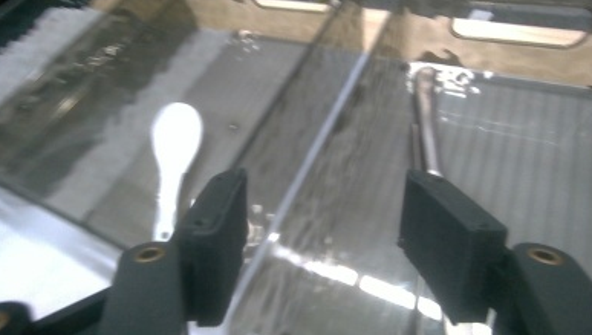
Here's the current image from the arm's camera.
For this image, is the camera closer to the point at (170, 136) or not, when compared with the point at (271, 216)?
no

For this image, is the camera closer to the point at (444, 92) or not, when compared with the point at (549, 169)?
no

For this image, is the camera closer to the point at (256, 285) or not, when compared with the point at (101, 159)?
yes

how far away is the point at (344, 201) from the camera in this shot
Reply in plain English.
The depth is 23.4 centimetres.

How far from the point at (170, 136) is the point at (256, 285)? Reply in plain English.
Roughly 17.6 centimetres in a straight line.

